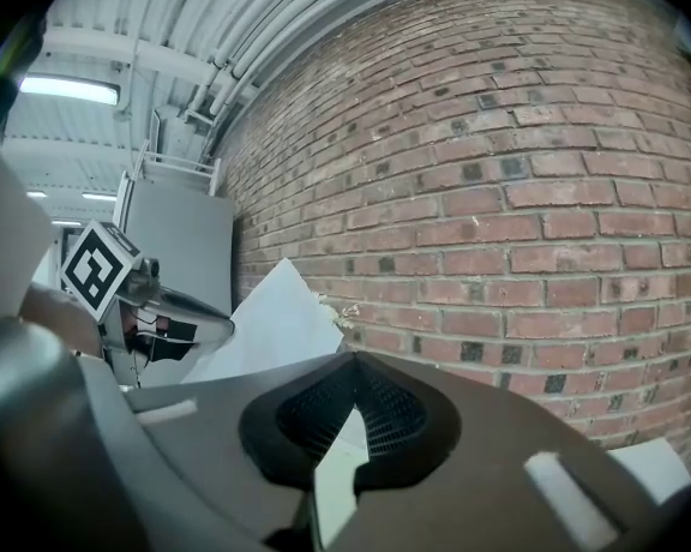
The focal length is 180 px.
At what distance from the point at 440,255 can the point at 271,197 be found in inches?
27.23

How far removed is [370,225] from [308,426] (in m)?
0.407

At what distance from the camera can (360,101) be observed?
0.424 metres

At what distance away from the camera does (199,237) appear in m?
0.690

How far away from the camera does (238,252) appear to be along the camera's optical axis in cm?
92.7

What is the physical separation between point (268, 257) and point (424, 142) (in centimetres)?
66.4

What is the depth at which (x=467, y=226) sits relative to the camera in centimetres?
29.0

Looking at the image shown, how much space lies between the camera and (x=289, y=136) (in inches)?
25.34

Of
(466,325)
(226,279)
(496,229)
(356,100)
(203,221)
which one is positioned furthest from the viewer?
(226,279)

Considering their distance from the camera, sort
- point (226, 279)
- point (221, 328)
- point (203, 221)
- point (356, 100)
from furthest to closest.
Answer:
point (226, 279)
point (203, 221)
point (356, 100)
point (221, 328)

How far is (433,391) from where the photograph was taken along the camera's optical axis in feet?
0.190

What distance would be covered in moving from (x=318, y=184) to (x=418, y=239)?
36.6 cm

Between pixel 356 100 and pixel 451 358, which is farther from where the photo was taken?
pixel 356 100

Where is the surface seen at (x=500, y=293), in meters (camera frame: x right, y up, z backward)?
(0.274, -0.034, -0.258)

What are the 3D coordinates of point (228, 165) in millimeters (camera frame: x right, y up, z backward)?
(-943, 868, -1170)

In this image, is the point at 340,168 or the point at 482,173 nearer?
the point at 482,173

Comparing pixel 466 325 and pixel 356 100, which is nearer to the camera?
pixel 466 325

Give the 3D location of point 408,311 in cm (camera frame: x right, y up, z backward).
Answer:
(13.3, -7.6, -36.7)

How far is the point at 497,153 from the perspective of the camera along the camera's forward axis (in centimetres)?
23.8

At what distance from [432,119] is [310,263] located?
0.506m

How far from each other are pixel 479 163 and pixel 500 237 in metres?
0.151

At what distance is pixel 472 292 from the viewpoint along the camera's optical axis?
0.290 metres

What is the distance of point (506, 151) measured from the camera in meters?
0.226
